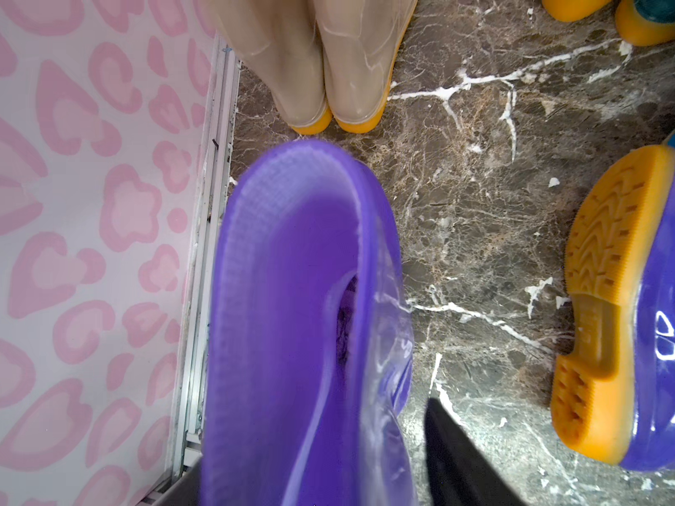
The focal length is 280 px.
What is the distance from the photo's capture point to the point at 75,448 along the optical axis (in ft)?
0.95

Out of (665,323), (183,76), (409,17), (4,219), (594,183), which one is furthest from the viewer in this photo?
(183,76)

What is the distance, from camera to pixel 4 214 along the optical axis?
0.23 metres

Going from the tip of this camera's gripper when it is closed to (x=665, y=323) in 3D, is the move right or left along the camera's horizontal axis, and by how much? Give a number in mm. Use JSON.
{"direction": "right", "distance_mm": 230}

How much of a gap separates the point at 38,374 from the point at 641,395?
494 millimetres

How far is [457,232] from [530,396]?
0.17m

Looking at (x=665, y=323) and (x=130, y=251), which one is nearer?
(x=665, y=323)

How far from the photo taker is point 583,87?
0.934ft

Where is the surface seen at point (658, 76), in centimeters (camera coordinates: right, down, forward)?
(31.3, -16.0, 27.1)

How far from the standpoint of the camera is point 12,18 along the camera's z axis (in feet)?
0.72

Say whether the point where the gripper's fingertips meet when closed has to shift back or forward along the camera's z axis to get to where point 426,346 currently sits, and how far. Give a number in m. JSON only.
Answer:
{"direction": "forward", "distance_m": 0.208}

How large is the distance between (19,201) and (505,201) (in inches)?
17.37

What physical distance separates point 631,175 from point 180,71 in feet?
1.62

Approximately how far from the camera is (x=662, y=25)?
25.1cm

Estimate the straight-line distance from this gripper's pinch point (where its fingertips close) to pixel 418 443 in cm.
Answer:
26.2

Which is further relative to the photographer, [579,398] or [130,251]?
[130,251]

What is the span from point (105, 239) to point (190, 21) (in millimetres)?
291

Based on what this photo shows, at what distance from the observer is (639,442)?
0.21 meters

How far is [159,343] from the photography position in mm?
383

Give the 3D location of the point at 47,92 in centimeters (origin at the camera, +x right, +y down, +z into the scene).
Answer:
(-24.8, -12.9, 24.4)

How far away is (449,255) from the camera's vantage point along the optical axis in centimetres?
30.4

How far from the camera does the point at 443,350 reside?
0.984ft

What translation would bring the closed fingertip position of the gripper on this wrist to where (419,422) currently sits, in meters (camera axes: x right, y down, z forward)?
(0.086, 0.119, 0.206)

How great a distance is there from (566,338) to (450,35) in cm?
32.6

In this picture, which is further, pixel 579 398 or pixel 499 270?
pixel 499 270

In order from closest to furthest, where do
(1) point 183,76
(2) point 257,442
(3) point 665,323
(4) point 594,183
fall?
(2) point 257,442 < (3) point 665,323 < (4) point 594,183 < (1) point 183,76

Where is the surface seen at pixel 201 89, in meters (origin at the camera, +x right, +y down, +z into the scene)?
(-0.198, -0.224, 0.415)
